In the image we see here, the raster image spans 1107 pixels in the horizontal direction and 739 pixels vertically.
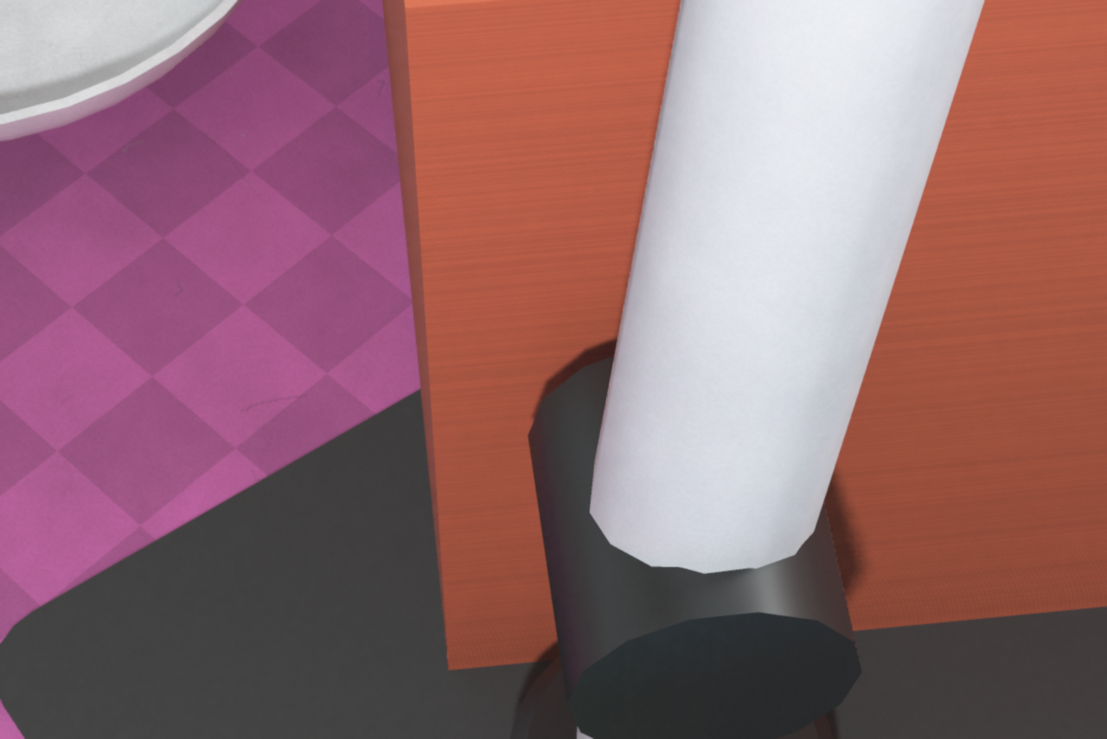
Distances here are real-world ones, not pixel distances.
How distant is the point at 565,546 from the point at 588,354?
49mm

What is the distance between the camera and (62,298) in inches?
26.20

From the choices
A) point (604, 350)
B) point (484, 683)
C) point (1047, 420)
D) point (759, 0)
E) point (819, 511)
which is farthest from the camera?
point (484, 683)

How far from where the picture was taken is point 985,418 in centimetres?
54.2

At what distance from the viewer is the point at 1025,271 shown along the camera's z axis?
0.501 m

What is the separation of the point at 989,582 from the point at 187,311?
0.687 ft

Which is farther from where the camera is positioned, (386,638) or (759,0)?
(386,638)

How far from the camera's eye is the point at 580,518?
472 millimetres

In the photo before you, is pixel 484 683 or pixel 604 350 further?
pixel 484 683

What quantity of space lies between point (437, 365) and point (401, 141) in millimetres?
102

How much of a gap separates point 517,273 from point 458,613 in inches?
4.84

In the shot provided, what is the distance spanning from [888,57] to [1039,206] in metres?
0.143

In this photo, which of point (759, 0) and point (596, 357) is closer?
point (759, 0)

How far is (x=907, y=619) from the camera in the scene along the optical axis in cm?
60.8

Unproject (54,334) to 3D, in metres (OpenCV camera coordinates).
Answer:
(-0.123, -0.009, 0.659)

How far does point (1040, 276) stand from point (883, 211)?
0.131 meters

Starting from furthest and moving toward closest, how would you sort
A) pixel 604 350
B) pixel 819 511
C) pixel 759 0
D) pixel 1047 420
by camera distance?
pixel 1047 420 → pixel 604 350 → pixel 819 511 → pixel 759 0

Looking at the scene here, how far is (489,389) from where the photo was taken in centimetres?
51.4

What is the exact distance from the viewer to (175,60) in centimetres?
65.7

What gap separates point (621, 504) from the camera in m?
0.452

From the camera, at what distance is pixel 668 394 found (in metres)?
0.420

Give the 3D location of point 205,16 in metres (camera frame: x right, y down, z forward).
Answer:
(-0.090, -0.091, 0.689)

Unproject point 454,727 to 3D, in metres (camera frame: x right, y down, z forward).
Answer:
(-0.022, 0.080, 0.596)
